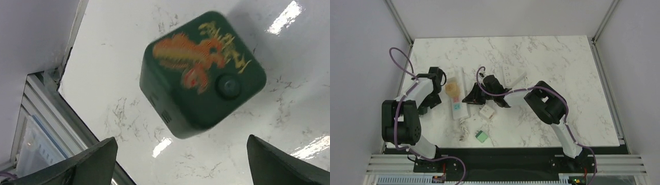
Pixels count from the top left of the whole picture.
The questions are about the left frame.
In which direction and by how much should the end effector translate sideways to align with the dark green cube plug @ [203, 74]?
12 mm to the right.
